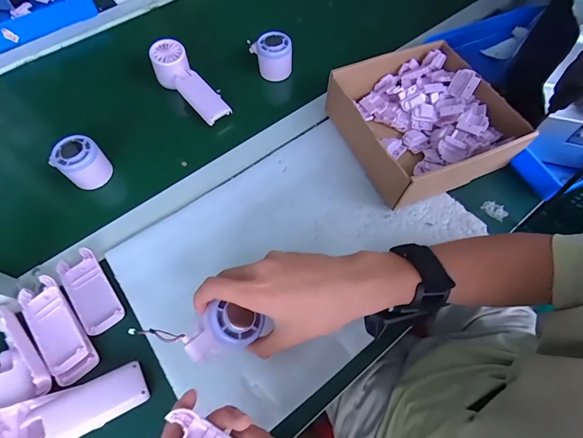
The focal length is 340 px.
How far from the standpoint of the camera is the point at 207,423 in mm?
245

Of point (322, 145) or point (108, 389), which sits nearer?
point (108, 389)

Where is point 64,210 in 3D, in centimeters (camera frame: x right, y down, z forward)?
(-54.1, -2.1, 80.0)

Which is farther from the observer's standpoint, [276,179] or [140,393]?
[276,179]

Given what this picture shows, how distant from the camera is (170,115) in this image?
2.546 ft

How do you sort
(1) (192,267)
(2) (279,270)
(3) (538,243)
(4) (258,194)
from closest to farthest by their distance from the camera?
1. (2) (279,270)
2. (3) (538,243)
3. (1) (192,267)
4. (4) (258,194)

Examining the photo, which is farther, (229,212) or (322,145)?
(322,145)

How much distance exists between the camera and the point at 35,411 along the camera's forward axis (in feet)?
1.049

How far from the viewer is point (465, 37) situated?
0.583m

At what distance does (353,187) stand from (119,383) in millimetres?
358

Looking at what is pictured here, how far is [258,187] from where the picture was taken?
18.25 inches

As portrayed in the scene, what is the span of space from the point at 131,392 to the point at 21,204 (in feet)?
2.057

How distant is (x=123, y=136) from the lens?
2.644 ft

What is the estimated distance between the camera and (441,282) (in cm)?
28.1

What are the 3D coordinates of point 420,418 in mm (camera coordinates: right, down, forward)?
(156, 241, 407)

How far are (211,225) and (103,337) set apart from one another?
0.175 meters

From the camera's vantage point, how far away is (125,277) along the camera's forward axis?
0.399m

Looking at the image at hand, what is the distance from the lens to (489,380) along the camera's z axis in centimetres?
40.4

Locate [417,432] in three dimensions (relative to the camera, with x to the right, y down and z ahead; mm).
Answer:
(151, 255, 402)

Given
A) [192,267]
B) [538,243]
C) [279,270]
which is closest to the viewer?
[279,270]

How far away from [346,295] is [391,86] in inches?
14.49

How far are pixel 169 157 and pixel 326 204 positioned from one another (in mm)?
534

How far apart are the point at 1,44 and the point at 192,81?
394 mm
